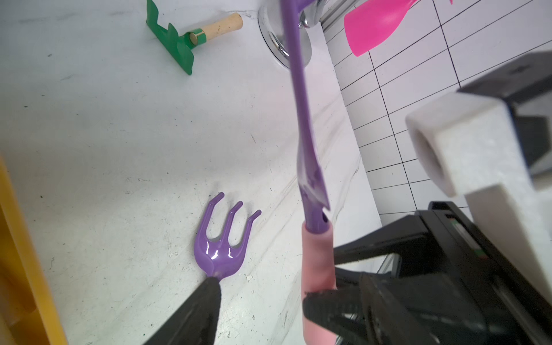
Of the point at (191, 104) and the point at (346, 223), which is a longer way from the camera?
The point at (346, 223).
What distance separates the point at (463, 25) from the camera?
44.4 cm.
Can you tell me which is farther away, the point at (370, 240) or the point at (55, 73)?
The point at (55, 73).
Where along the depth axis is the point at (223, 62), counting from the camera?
31.9 cm.
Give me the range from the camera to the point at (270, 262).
30.4 cm.
